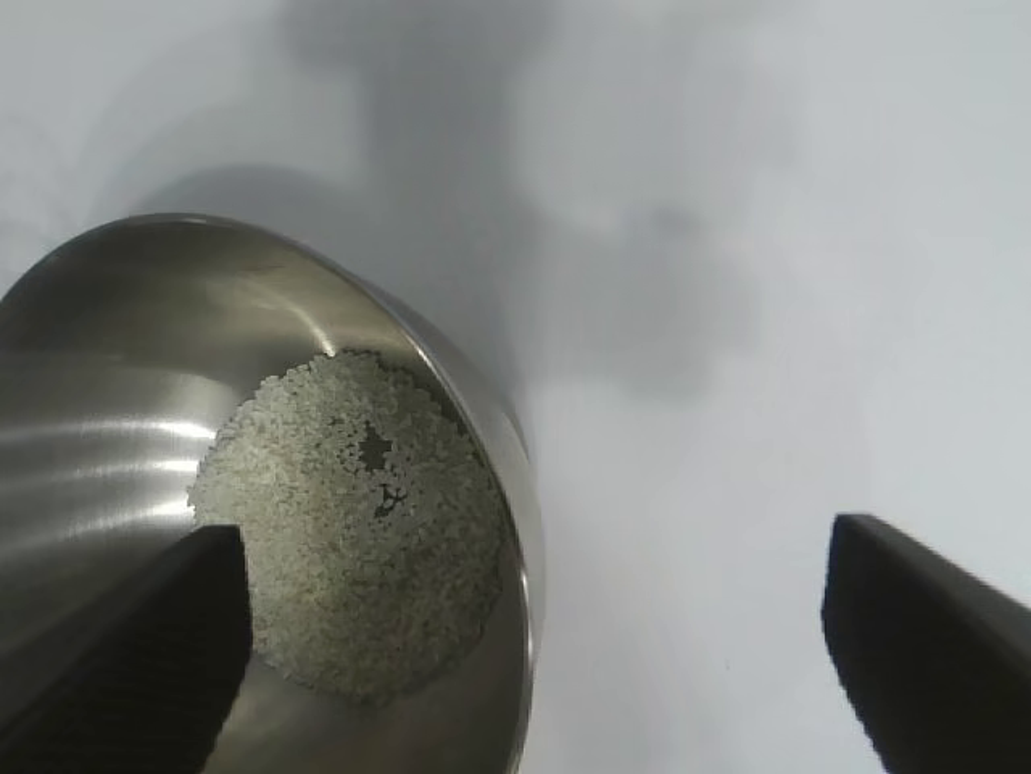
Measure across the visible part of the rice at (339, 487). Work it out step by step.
Actual span ≈ 12.4 cm
Endpoints: (287, 375), (428, 679)
Span in pixels = sqrt((428 - 287)^2 + (679 - 375)^2) = 335 px
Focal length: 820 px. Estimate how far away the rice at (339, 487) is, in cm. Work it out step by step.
Distance from the camera = focal length * actual span / span in pixels = 820 * 12.4 / 335 = 30.4 cm
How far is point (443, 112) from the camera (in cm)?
31.1
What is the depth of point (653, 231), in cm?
28.7
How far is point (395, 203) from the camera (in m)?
0.32
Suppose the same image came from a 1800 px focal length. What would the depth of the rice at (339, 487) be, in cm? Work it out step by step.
Distance from the camera = focal length * actual span / span in pixels = 1800 * 12.4 / 335 = 66.6 cm
